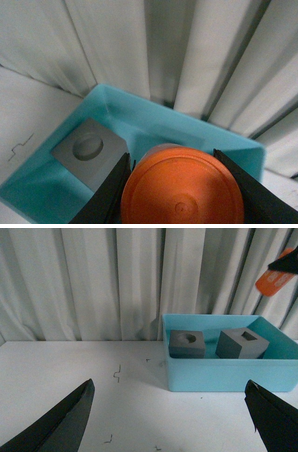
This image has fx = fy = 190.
Along the gripper's pointing direction, the box at pixel <223, 376> lies ahead of the fingertips by 9 in.
To line the gripper up with the box at pixel <223, 376>, it needs to move 6 in right.
